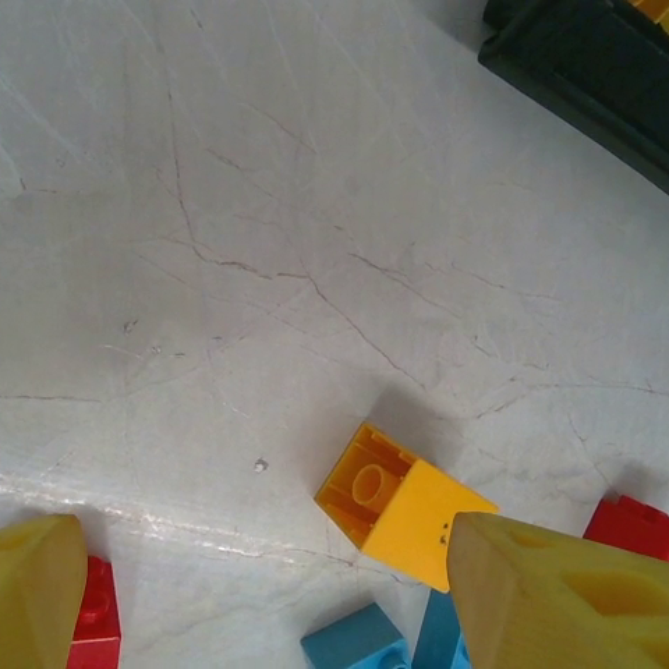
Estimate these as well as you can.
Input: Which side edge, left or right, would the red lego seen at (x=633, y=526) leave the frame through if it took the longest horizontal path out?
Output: left
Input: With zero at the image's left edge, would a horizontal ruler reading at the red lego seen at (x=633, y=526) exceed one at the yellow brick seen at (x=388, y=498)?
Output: yes
